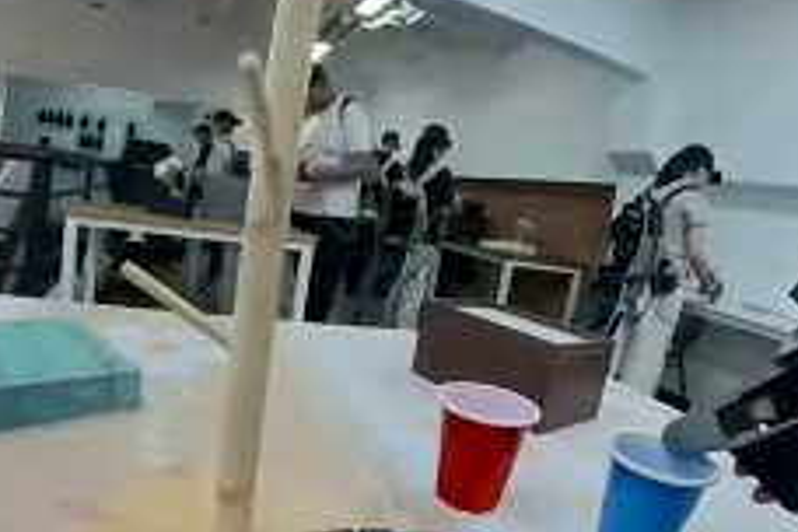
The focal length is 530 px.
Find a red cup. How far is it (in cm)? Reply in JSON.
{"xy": [484, 425], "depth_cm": 33.8}
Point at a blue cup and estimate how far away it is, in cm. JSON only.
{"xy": [656, 484], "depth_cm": 29.1}
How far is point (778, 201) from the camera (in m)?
2.821
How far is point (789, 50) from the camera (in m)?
2.644
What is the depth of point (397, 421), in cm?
51.1
